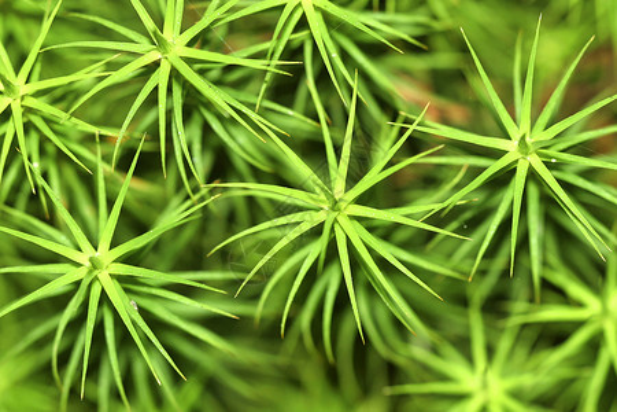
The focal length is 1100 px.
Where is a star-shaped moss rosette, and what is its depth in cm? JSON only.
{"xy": [336, 223], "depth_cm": 7.5}
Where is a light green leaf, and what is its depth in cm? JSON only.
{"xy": [347, 275], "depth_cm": 7.3}
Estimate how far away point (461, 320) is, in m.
0.090
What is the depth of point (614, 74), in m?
0.093
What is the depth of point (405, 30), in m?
0.090
